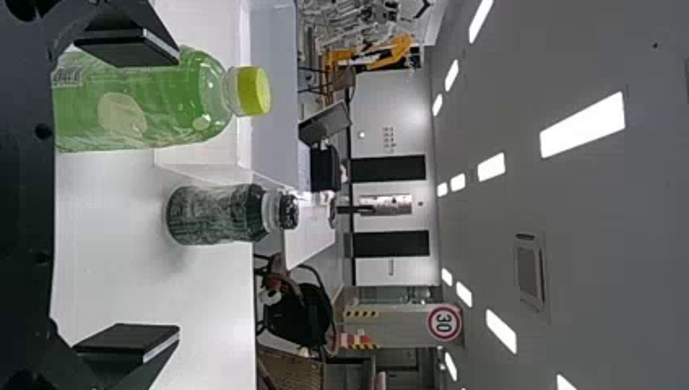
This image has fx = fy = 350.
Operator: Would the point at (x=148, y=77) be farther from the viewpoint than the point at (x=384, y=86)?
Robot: No.
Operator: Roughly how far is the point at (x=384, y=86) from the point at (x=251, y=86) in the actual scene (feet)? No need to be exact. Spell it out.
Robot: Twenty-four feet.
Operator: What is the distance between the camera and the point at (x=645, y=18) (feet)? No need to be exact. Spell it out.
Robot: Seven feet.
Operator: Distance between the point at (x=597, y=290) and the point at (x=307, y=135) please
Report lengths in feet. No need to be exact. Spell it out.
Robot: Nine feet.
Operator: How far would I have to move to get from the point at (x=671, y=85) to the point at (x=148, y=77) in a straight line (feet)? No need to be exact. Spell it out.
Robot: Nine feet.
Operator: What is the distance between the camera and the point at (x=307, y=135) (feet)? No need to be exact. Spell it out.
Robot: Five feet.
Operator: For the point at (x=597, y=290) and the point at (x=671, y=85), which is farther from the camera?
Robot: The point at (x=597, y=290).
